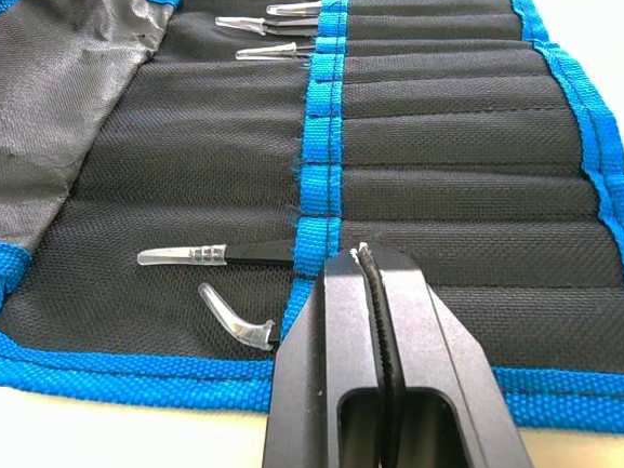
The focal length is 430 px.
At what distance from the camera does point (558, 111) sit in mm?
141

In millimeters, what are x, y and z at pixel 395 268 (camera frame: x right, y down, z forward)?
(16, 6, 79)

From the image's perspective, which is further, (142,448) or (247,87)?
(247,87)

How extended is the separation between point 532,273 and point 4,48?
0.192 m

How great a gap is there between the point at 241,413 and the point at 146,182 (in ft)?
0.278

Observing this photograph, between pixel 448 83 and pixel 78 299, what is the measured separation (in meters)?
0.145

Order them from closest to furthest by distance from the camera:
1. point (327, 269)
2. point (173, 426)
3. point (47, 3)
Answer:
point (327, 269)
point (173, 426)
point (47, 3)

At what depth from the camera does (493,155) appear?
0.450 feet

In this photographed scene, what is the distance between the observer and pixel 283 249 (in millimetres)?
123

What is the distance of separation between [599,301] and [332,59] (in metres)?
0.130

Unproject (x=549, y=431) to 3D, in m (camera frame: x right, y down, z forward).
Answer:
(0.053, 0.044, 0.093)

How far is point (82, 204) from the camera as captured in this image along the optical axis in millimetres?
142

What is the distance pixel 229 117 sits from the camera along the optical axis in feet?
0.522

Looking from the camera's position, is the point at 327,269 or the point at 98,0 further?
the point at 98,0

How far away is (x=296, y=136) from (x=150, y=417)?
0.321 ft

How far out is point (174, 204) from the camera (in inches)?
5.53

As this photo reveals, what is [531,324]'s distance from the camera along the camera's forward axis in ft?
0.340

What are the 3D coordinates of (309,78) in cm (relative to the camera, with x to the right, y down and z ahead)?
(-0.1, -6.2, 16.9)

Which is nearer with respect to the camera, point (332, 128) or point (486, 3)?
point (332, 128)

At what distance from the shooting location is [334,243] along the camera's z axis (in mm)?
122

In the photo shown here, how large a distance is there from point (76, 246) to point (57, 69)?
7.8 centimetres

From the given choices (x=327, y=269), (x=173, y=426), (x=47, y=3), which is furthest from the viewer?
(x=47, y=3)

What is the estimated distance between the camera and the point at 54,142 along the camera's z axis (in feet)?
0.480
